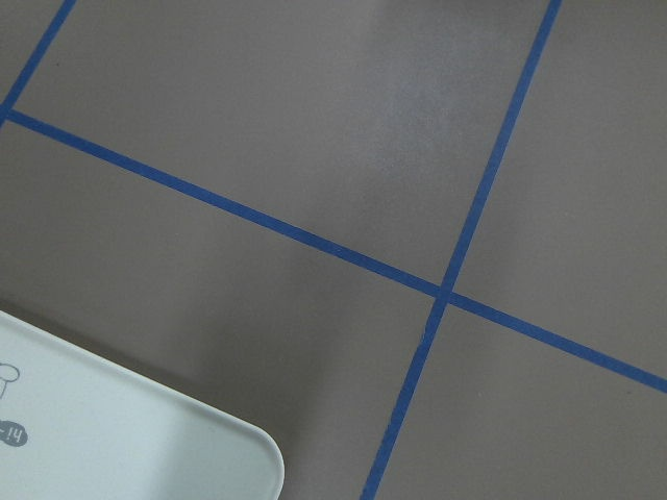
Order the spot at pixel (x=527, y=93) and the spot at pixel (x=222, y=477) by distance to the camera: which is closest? the spot at pixel (x=222, y=477)
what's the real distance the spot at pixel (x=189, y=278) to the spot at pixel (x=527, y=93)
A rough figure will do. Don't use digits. thirteen inches
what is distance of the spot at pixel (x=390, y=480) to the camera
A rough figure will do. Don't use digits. fourteen inches
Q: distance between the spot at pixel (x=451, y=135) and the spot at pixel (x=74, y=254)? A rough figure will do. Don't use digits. thirteen inches
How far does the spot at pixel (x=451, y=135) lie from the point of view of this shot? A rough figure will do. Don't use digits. sixteen inches
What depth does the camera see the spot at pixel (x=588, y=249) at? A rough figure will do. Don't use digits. sixteen inches
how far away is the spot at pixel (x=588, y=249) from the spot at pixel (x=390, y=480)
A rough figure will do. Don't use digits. ten inches
